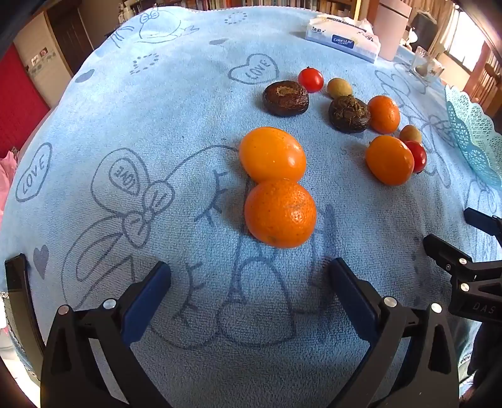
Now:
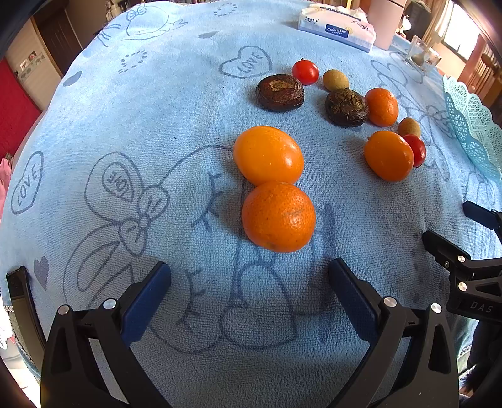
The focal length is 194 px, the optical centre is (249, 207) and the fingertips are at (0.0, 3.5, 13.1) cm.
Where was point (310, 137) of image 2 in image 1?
[313, 141]
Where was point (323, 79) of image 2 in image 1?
[327, 87]
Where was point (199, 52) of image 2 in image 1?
[209, 58]
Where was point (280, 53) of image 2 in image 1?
[287, 62]
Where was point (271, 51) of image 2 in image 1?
[279, 60]
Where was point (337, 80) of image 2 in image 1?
[341, 88]
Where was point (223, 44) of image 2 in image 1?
[232, 51]
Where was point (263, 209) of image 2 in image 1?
[265, 201]
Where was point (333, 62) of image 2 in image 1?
[338, 72]
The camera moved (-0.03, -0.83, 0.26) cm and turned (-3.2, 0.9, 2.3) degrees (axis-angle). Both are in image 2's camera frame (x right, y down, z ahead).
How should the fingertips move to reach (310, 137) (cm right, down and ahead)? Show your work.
Match in image 1: (313, 141)
Lens distortion: small
Corrected for the turn = (313, 141) rotated by (3.2, -0.9, -2.3) degrees = (308, 127)
Parallax in y = 127 - 137 = -10 px
Pixels from centre = 127 - 207 = -80 px
Depth = (focal length * move down - pixels from centre * move ahead) / parallax = (194 * (-0.83) - (-80) * 0.26) / (-10) = (-161.02 - (-20.8)) / (-10) = -140.22 / (-10) = 14.0 cm
Right of the camera ≈ 4.8 cm
Down from the camera ≈ -5.5 cm
Offset = (right, down, depth) - fingertips = (4.8, -5.5, 14.0) - (0.0, 3.5, 13.1) = (4.8, -9.0, 0.9) cm
Between the fingers? no
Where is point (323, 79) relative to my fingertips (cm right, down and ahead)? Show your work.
Match in image 1: (327, 87)
Lens distortion: too large to triangulate
Depth by eye ≈ 14.9 cm
Right of the camera ≈ 7.2 cm
Down from the camera ≈ -12.4 cm
Offset = (right, down, depth) - fingertips = (7.2, -12.4, 14.9) - (0.0, 3.5, 13.1) = (7.2, -15.9, 1.8) cm
Between the fingers? no
